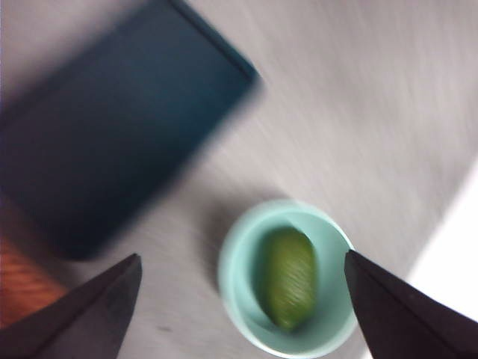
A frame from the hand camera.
> How much is the width of the avocado near [287, 277]?
A grasp on the avocado near [287, 277] requires a jaw opening of about 2 inches.
